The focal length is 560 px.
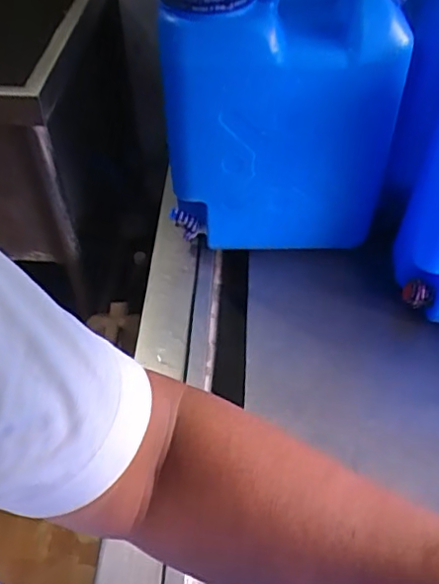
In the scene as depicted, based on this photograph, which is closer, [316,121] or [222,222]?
[316,121]

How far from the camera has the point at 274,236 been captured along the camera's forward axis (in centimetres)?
92.9

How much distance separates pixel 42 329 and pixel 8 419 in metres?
0.044

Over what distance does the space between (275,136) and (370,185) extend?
0.180 m

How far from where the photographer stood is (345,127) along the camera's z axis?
788 millimetres

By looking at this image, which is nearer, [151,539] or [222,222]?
[151,539]

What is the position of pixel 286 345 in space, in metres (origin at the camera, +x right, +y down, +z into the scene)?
(0.104, 0.083, 0.864)

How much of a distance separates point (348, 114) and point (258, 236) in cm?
25.2

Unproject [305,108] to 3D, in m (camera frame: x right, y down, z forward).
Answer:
(0.113, -0.243, 0.734)

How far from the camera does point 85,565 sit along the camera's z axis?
49.76 inches

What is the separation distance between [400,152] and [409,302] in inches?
8.95

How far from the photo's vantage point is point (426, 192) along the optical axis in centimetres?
78.2

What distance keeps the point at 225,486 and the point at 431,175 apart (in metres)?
0.621

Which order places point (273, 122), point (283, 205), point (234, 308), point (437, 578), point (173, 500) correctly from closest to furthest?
point (437, 578), point (173, 500), point (273, 122), point (283, 205), point (234, 308)

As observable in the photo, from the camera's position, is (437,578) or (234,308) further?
(234,308)

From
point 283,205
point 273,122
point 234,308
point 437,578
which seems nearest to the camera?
point 437,578

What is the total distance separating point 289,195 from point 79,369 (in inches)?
25.20

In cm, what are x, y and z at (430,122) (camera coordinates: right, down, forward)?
(29.0, -23.3, 75.5)

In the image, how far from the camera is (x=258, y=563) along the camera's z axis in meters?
0.295

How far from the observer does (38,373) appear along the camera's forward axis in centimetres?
24.4

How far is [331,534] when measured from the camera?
0.920 ft

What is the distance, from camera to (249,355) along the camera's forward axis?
2.867 feet

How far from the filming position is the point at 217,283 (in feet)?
3.254
